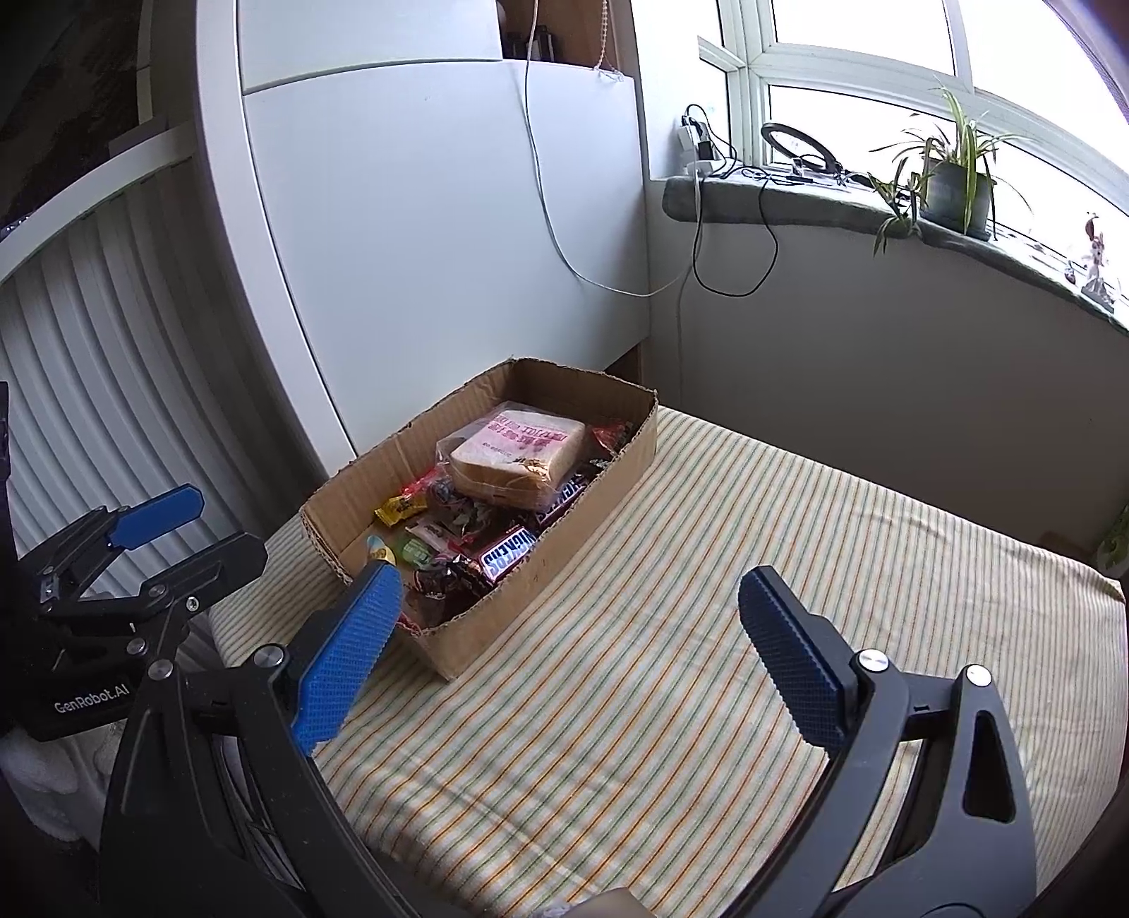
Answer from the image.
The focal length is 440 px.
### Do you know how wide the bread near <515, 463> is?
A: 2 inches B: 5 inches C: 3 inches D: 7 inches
C

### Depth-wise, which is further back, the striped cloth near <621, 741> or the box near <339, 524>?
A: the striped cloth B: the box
B

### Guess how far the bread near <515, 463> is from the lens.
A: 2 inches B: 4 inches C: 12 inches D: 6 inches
C

